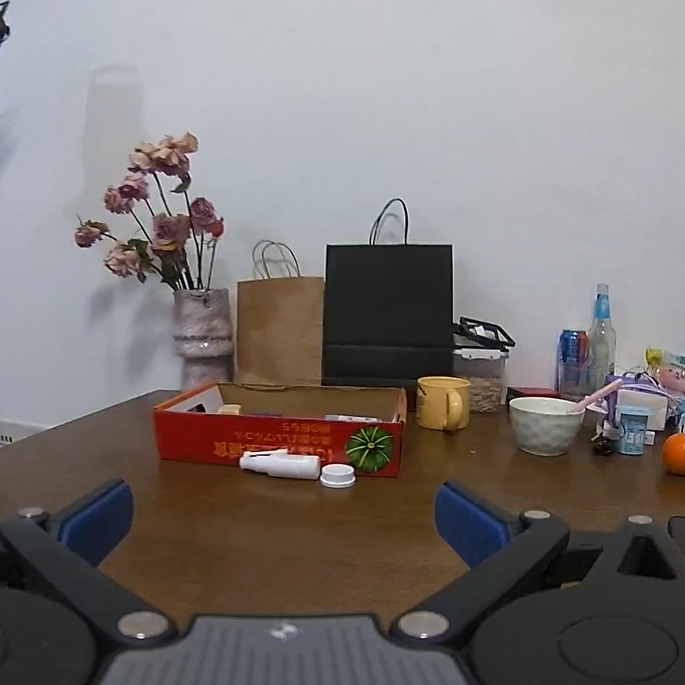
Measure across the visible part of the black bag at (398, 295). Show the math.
True span ≈ 25.3 cm
Edge pixels: (324, 295), (452, 296)
Span in pixels = √((452 − 324)² + (296 − 295)²) = 128 px
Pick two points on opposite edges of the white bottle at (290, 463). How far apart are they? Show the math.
True span ≈ 10.3 cm
Edge pixels: (239, 460), (320, 466)
Span in pixels = √((320 − 239)² + (466 − 460)²) = 81 px
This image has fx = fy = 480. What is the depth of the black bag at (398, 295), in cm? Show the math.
Depth = focal length × true span / span in pixels = 480 × 25.3 / 128 = 94.9 cm
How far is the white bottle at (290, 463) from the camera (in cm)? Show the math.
Depth = focal length × true span / span in pixels = 480 × 10.3 / 81 = 61.0 cm
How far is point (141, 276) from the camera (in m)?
1.00
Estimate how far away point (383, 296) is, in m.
0.91
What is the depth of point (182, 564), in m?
0.38
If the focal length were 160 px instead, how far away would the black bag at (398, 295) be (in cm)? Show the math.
Depth = focal length × true span / span in pixels = 160 × 25.3 / 128 = 31.6 cm
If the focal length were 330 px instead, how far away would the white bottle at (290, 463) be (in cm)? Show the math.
Depth = focal length × true span / span in pixels = 330 × 10.3 / 81 = 42.0 cm
